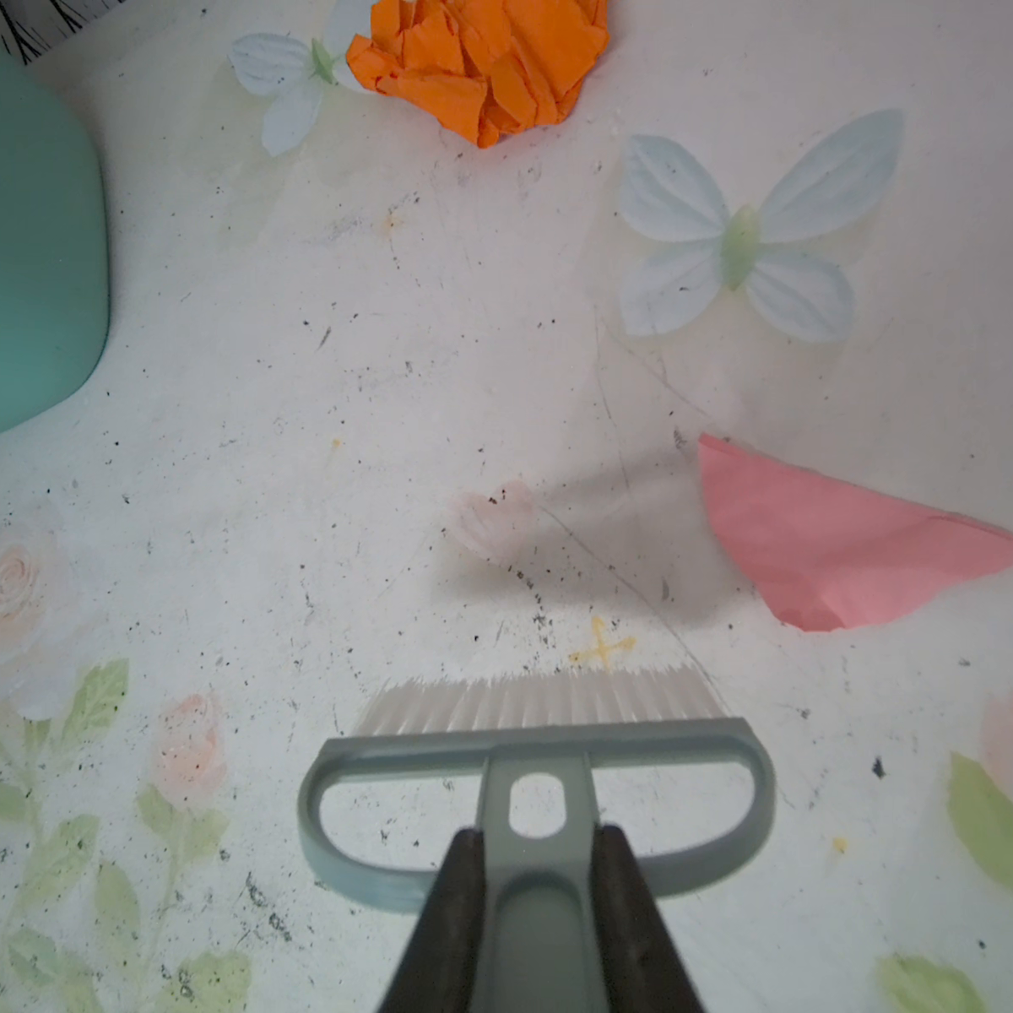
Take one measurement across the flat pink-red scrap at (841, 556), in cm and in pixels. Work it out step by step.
Actual span ≈ 4.9 cm
Edge pixels: (819, 631), (863, 488)
Apparent span = √((863 − 819)² + (631 − 488)²) = 150 px
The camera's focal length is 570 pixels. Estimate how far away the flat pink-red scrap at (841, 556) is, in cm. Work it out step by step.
Depth = focal length × actual span / apparent span = 570 × 4.9 / 150 = 18.6 cm
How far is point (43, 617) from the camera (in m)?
0.30
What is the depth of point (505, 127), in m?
0.24
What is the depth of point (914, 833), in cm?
17.9
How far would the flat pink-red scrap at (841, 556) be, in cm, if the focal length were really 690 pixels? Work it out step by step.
Depth = focal length × actual span / apparent span = 690 × 4.9 / 150 = 22.5 cm
